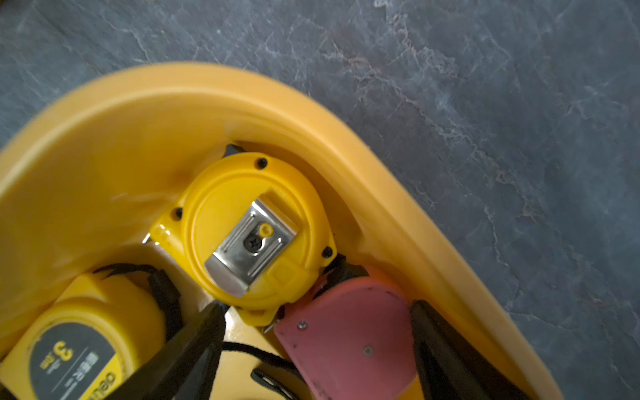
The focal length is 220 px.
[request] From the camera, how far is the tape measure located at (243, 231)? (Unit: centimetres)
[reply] 8.0 cm
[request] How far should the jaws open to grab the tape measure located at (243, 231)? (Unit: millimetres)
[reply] 57 mm
